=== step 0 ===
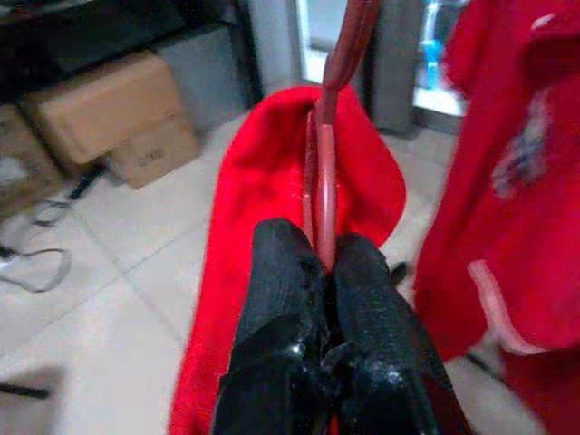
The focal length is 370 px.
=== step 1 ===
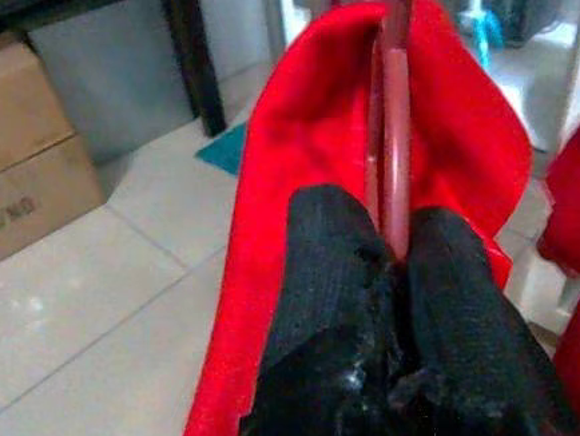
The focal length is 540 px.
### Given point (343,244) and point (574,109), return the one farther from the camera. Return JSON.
{"answer": "point (574,109)"}

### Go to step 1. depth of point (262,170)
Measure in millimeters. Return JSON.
{"answer_mm": 140}

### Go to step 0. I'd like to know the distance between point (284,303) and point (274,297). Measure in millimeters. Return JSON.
{"answer_mm": 2}

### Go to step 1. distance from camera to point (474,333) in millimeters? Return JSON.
{"answer_mm": 62}

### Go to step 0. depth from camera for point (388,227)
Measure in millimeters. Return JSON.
{"answer_mm": 141}

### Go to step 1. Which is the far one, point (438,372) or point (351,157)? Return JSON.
{"answer": "point (351,157)"}

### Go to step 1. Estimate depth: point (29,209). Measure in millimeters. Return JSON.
{"answer_mm": 1292}

